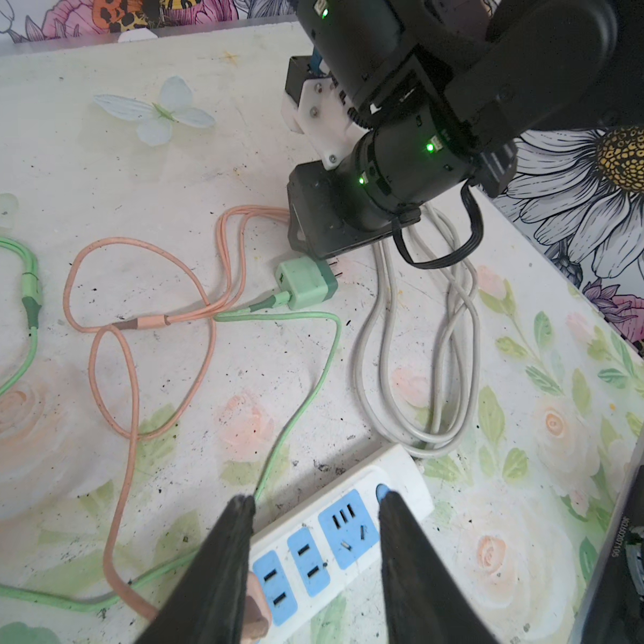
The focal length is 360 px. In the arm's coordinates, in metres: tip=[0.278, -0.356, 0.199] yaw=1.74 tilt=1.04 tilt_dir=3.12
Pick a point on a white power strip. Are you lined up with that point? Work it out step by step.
White power strip: pixel (345, 524)
Where the gripper would land if it went straight down: (232, 536)
Offset right in the image ≈ 0.071 m
Offset up in the image ≈ 0.005 m
Image right, in the arm's axes = (cos(yaw), sin(yaw)) = (cos(1.74), sin(1.74)) = (-0.168, 0.986)
Image up, in the arm's axes = (-sin(yaw), cos(yaw)) = (-0.986, -0.168)
Move = offset right × image right + offset up × image up = 0.071 × (-0.168, 0.986) + 0.005 × (-0.986, -0.168) = (-0.017, 0.069) m
Goal = tip + move = (0.278, -0.356) + (-0.017, 0.069) = (0.261, -0.287) m
Length of the move = √((-0.017)² + 0.069²) = 0.071 m
Lined up (within 0.02 m)? 0.071 ≥ 0.02, so no
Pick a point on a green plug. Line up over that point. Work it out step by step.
Green plug: pixel (305, 282)
Where the gripper would land if it went straight down: (232, 536)
Offset right in the image ≈ 0.038 m
Offset up in the image ≈ 0.177 m
Image right, in the arm's axes = (cos(yaw), sin(yaw)) = (cos(1.74), sin(1.74)) = (-0.168, 0.986)
Image up, in the arm's axes = (-sin(yaw), cos(yaw)) = (-0.986, -0.168)
Move = offset right × image right + offset up × image up = 0.038 × (-0.168, 0.986) + 0.177 × (-0.986, -0.168) = (-0.181, 0.008) m
Goal = tip + move = (0.278, -0.356) + (-0.181, 0.008) = (0.097, -0.348) m
Length of the move = √((-0.181)² + 0.008²) = 0.181 m
Already lined up (within 0.02 m)? 0.181 ≥ 0.02, so no
